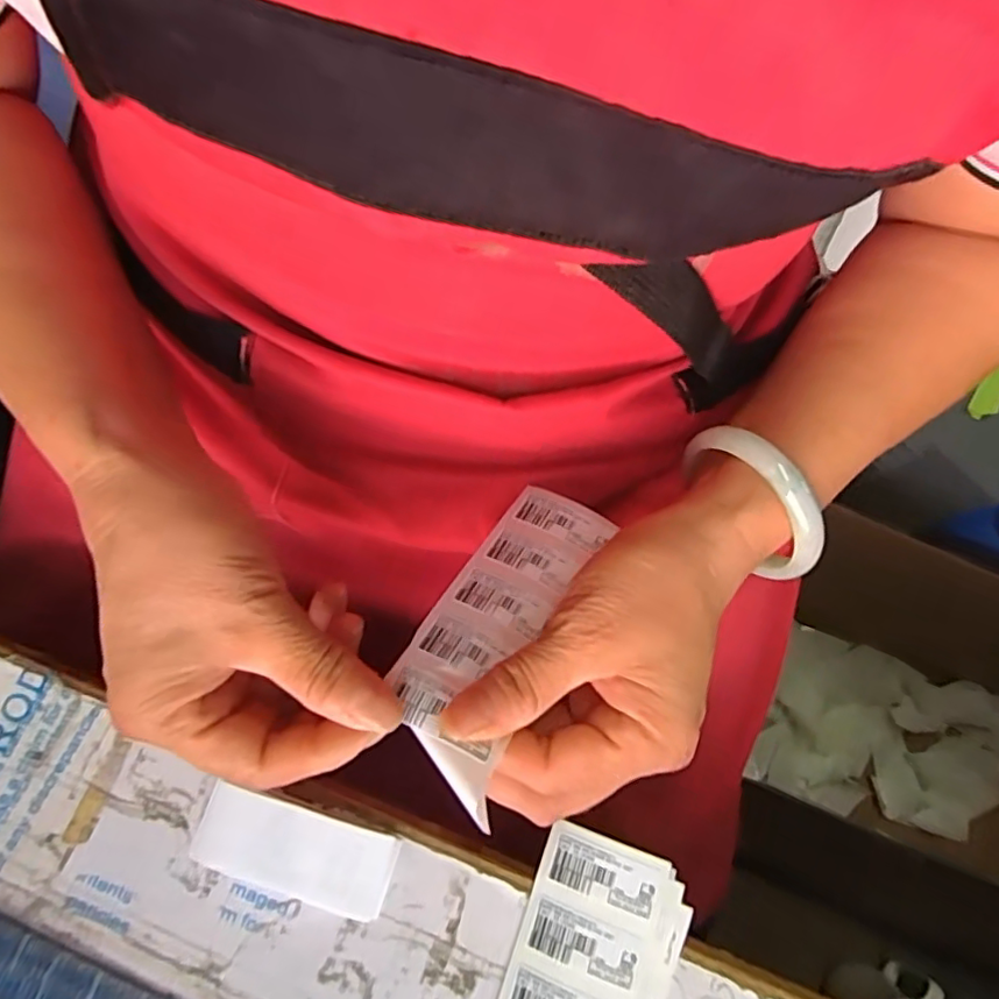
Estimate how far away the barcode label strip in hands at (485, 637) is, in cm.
26.0
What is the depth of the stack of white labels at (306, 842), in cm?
26.8
